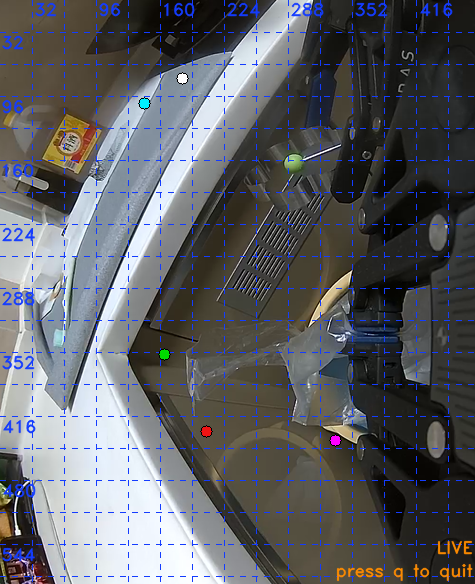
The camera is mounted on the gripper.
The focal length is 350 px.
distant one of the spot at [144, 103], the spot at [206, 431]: the spot at [144, 103]
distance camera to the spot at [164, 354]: 44.1 centimeters
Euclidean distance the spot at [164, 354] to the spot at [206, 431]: 12.9 centimeters
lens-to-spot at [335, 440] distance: 49.4 centimeters
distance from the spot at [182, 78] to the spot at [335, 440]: 58.2 centimeters
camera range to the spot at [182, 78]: 43.5 centimeters
